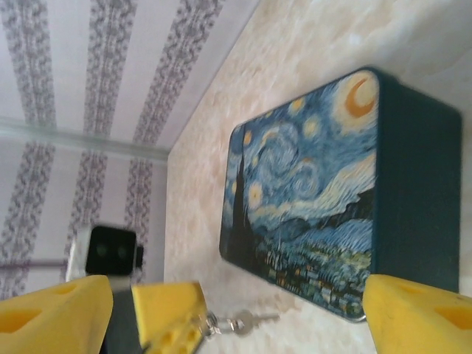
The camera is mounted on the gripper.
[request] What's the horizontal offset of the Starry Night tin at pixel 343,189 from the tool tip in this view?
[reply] right: 5.6 centimeters
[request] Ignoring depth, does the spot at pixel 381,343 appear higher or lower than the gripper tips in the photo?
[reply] lower
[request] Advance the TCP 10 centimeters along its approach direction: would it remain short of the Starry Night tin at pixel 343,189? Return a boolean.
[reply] false
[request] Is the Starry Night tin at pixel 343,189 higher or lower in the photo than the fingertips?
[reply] higher
